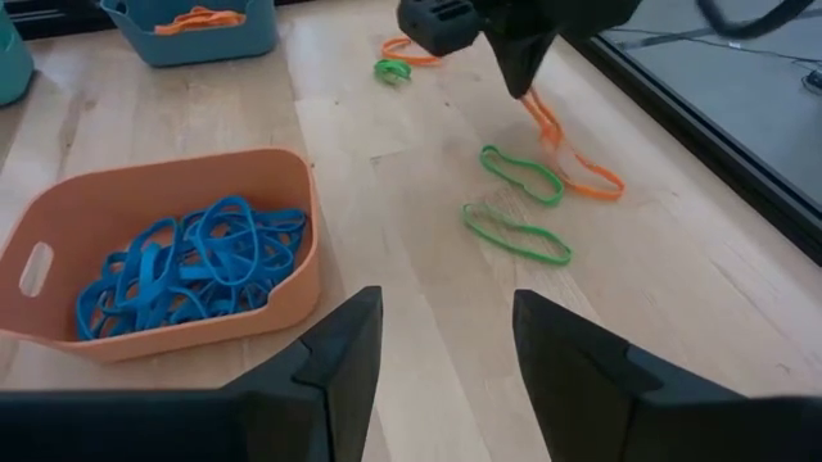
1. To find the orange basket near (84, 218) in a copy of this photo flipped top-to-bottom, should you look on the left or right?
left
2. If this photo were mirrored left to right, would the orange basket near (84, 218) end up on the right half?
yes
